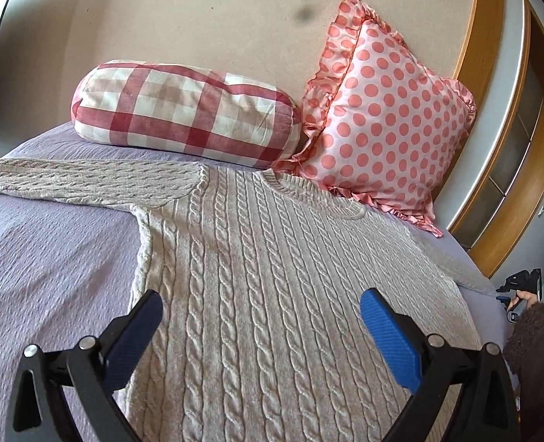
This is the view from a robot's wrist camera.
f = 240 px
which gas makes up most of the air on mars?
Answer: carbon dioxide
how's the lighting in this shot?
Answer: bright enough and fairly even
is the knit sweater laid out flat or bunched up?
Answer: laid out flat
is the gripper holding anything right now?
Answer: no, the gripper is open with nothing between its fingers.
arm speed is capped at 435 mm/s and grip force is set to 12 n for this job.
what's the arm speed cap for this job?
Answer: 435 mm/s
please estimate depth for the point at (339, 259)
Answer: 11.0 inches.
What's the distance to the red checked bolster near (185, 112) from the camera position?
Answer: 12.5 inches.
